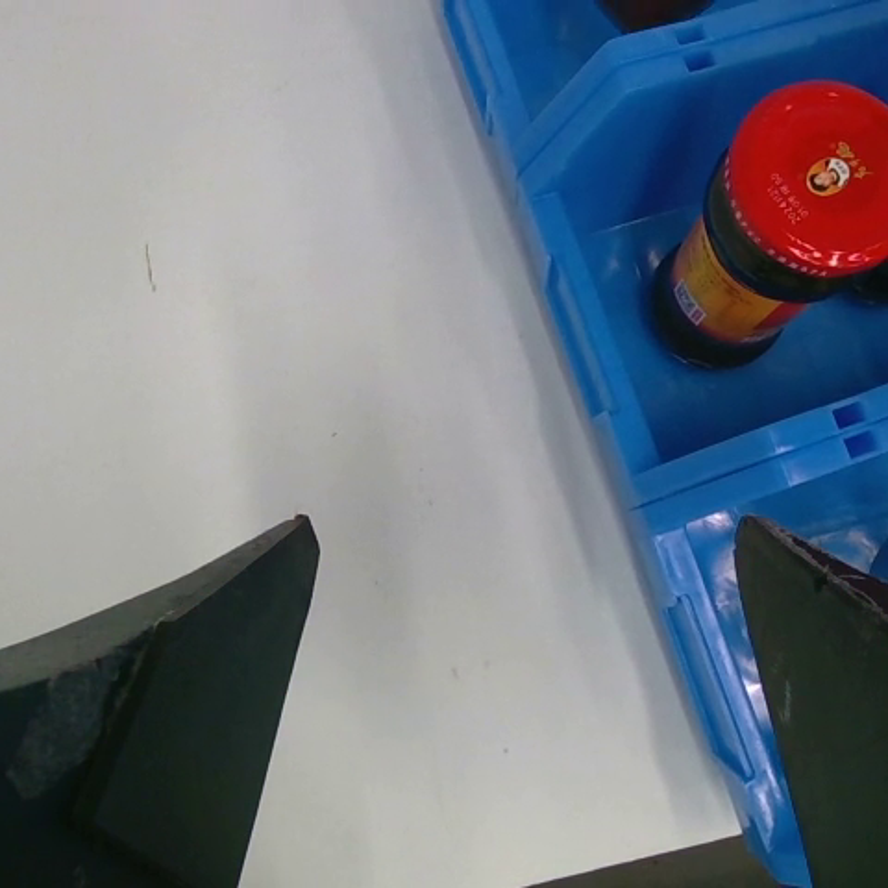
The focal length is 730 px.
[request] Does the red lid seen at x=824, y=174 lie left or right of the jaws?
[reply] right
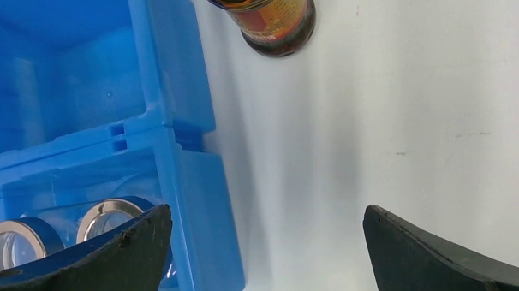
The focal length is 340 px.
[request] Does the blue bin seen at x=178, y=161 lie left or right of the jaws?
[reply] left
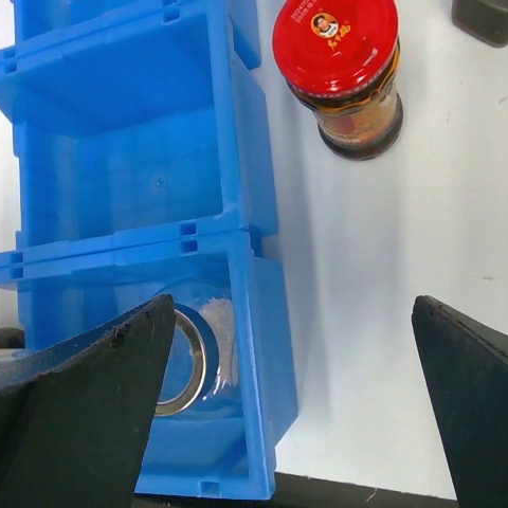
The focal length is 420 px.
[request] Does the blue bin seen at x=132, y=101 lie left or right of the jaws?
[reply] left
